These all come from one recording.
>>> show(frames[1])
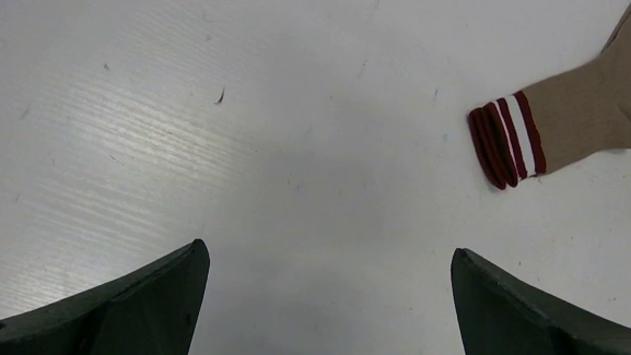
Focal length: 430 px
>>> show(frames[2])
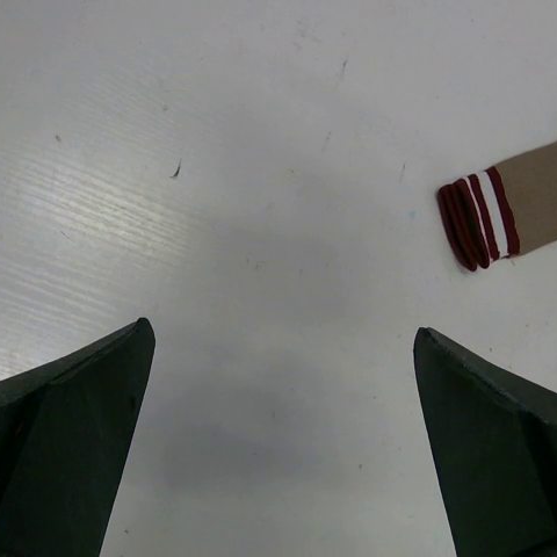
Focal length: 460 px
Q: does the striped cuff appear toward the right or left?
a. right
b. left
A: a. right
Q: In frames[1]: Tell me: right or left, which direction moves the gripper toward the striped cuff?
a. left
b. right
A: b. right
